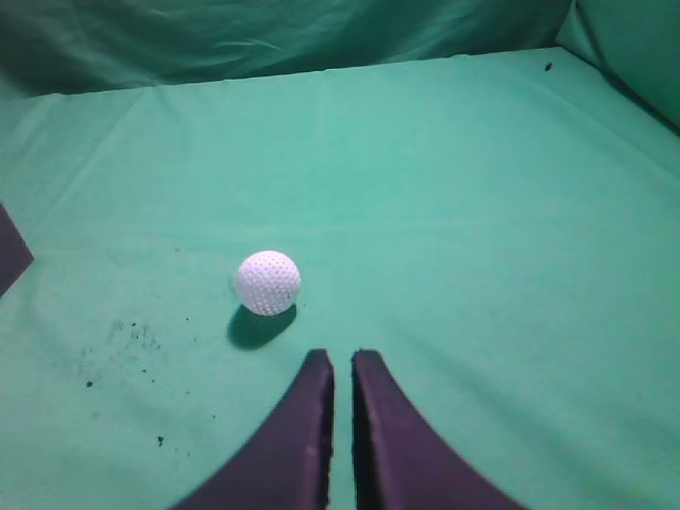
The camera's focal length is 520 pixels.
object width the ball located at <268, 284> = 0.038 m
